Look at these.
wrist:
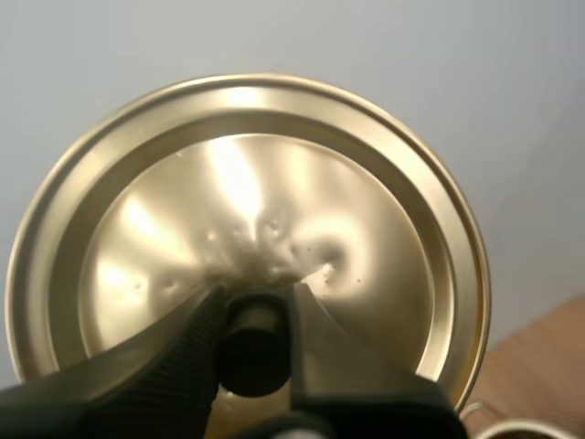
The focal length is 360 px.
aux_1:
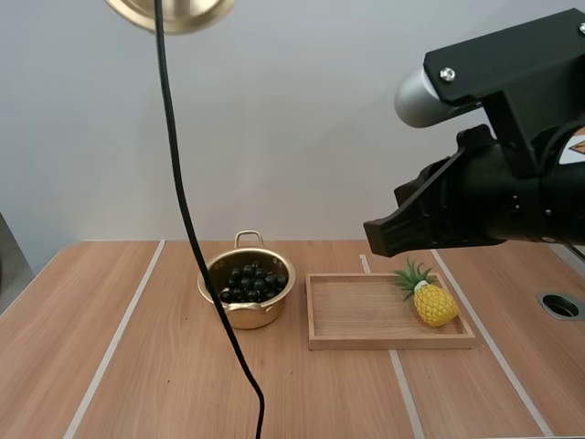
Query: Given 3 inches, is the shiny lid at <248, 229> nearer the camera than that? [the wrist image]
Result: Nope
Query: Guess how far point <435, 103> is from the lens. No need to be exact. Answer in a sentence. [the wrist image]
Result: Along the camera's viewing axis, point <435, 103> is 13 inches out.
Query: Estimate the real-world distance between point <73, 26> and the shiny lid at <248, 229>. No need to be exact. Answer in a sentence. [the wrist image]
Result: The straight-line distance between point <73, 26> and the shiny lid at <248, 229> is 8 inches.
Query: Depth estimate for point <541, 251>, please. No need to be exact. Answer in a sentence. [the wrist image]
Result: The estimated depth of point <541, 251> from the camera is 19 inches.
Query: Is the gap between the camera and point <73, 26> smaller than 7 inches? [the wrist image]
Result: Nope
